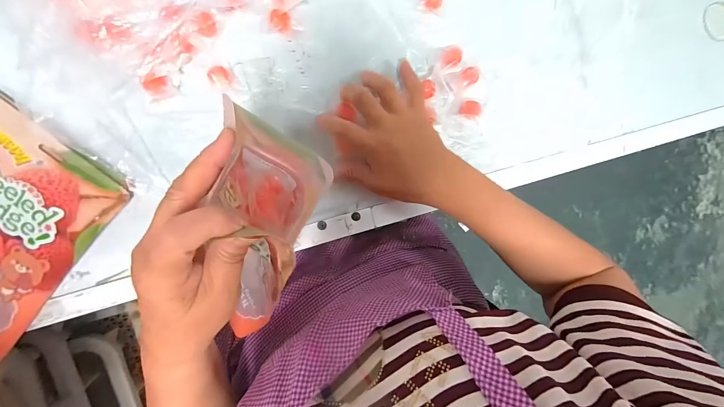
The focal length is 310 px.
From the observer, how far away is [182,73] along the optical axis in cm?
31.7

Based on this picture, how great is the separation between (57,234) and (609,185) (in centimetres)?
156.7

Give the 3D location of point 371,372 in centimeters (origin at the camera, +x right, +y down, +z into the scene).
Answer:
(0.7, 12.4, 22.6)

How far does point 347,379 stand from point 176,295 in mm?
135

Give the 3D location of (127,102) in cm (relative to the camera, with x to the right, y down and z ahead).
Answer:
(-23.1, -10.0, 30.4)

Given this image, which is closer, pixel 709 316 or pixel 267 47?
pixel 267 47

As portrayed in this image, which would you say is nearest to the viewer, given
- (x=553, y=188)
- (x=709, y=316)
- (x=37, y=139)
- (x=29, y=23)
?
(x=29, y=23)

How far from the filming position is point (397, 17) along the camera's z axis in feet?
1.121

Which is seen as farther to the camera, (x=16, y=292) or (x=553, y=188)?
(x=553, y=188)

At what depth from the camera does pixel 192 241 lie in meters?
0.156

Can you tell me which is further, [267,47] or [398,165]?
[267,47]

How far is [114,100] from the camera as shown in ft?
0.977

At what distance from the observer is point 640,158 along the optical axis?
1.245 metres

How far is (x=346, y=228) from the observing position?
1.138 ft

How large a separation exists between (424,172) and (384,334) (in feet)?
0.480

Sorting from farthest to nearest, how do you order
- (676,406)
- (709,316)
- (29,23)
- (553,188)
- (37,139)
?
(709,316) → (553,188) → (37,139) → (29,23) → (676,406)

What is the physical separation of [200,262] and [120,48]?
0.207 m

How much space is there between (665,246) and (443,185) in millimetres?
1545

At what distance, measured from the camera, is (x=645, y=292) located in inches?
49.15

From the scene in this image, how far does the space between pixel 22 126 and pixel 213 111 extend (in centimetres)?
16.5

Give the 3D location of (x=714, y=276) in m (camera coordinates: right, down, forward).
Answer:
(1.535, 0.319, 1.343)

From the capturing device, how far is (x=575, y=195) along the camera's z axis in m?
1.197

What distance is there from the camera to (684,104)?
16.78 inches
